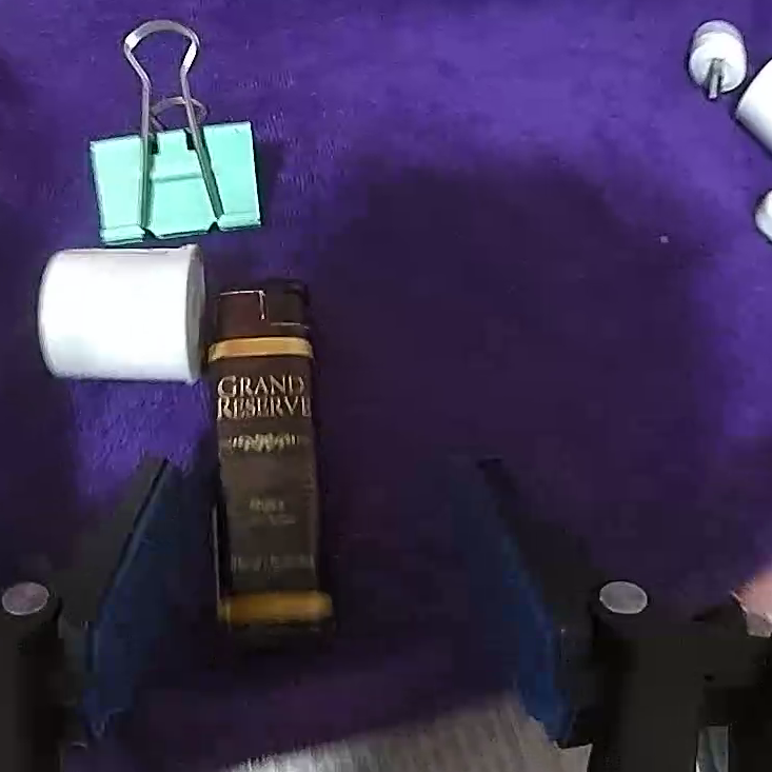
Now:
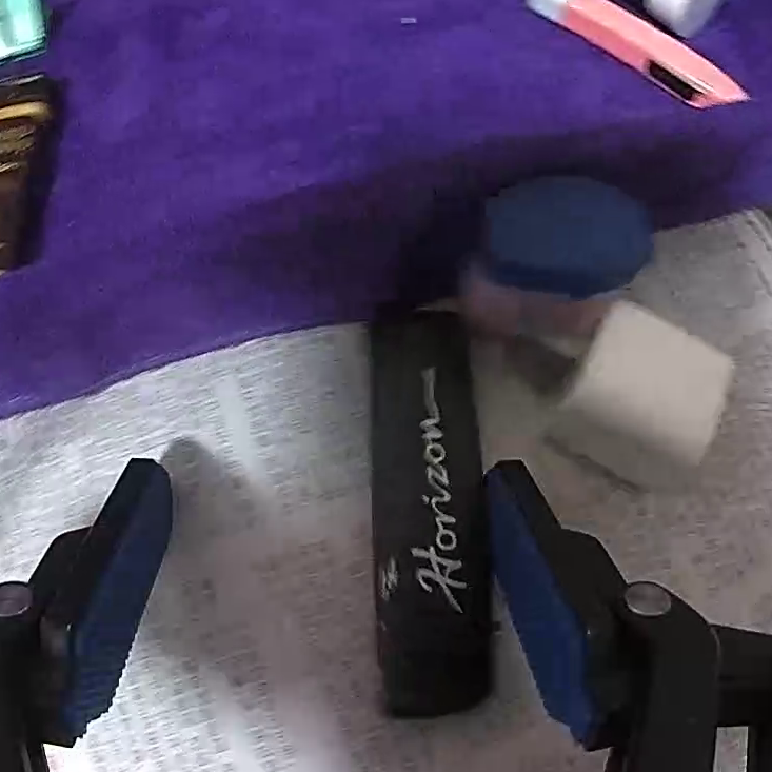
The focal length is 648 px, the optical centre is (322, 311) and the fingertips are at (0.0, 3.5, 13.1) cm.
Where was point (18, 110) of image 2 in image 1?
[279, 345]
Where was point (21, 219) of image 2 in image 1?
[318, 519]
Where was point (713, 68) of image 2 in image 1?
out of view
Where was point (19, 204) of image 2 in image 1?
[314, 500]
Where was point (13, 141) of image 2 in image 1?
[285, 398]
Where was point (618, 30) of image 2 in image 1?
out of view
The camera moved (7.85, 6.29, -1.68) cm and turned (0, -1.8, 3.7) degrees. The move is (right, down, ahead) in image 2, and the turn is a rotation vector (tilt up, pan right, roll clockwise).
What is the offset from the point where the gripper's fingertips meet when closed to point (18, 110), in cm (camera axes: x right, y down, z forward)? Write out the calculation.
Same point in image 1: (279, 345)
Lens distortion: too large to triangulate
Depth ≈ 15.7 cm
Right of the camera ≈ -8.3 cm
Down from the camera ≈ -5.5 cm
Offset = (right, down, depth) - fingertips = (-8.3, -5.5, 15.7) - (0.0, 3.5, 13.1) = (-8.3, -9.0, 2.6) cm
Is that point where the fingertips would close? no
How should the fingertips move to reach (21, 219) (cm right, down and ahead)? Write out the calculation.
Same point in image 1: (318, 519)
Lens distortion: too large to triangulate
Depth ≈ 14.3 cm
Right of the camera ≈ -7.2 cm
Down from the camera ≈ -2.2 cm
Offset = (right, down, depth) - fingertips = (-7.2, -2.2, 14.3) - (0.0, 3.5, 13.1) = (-7.2, -5.7, 1.2) cm
Is that point where the fingertips would close? no
